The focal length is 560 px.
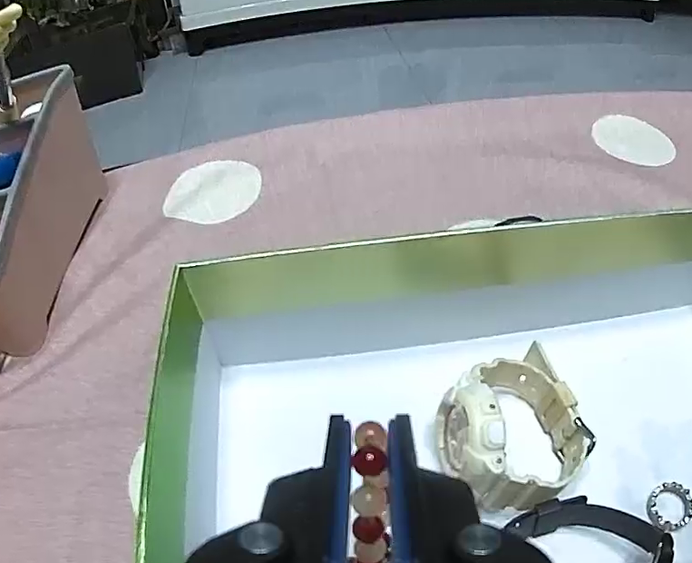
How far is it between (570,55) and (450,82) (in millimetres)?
451

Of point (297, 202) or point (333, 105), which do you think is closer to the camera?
point (297, 202)

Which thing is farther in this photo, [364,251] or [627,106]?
[627,106]

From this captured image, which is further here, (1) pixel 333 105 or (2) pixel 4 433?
(1) pixel 333 105

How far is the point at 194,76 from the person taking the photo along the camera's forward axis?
5.042ft

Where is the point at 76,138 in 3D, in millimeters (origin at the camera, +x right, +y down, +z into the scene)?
(-187, -99, 346)

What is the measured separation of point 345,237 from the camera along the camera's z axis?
0.339 m

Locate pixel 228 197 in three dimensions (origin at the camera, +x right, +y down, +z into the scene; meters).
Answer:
(-0.081, -0.057, 0.372)

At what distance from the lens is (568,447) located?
0.220 metres

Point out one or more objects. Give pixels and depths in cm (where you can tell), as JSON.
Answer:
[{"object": "cream wristwatch", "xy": [502, 430], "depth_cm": 19.5}, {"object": "pink desk organizer", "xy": [29, 222], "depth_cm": 28.7}, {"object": "small beaded ring", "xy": [670, 505]}, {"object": "pink spotted cloth", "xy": [366, 167], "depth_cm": 38.5}]

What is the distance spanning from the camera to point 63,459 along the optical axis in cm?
24.3

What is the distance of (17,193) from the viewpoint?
273mm

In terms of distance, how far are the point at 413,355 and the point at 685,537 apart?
0.157 meters

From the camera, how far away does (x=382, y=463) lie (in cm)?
12.3

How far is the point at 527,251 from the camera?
233 millimetres

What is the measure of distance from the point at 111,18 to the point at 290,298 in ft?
5.096

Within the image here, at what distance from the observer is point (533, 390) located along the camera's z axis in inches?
9.39

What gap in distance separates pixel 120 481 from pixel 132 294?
0.121 m
